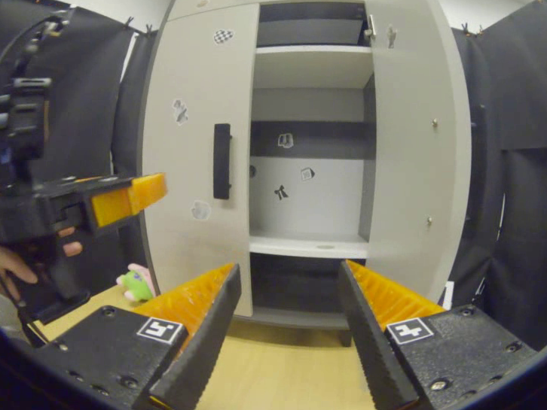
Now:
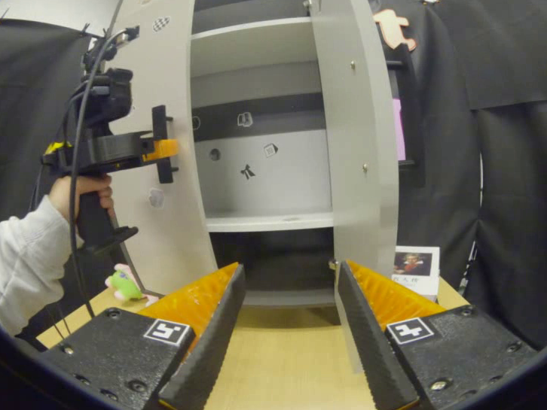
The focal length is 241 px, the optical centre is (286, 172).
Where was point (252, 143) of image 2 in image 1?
[289, 164]
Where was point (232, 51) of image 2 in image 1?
[286, 71]
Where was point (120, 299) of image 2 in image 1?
[130, 299]
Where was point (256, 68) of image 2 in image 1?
[304, 89]
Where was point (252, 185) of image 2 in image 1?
[285, 206]
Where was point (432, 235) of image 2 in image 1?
hidden
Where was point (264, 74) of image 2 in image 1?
[312, 96]
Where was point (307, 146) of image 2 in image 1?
[344, 174]
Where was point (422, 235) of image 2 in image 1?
hidden
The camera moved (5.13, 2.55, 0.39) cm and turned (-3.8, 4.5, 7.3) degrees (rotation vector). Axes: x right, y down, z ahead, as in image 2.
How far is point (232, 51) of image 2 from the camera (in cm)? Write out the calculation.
In image 1: (286, 71)
Lens distortion: too large to triangulate
Depth ≈ 50.5 cm
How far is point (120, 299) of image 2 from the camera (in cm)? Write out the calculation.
In image 1: (130, 299)
Lens distortion: too large to triangulate
Depth ≈ 59.3 cm
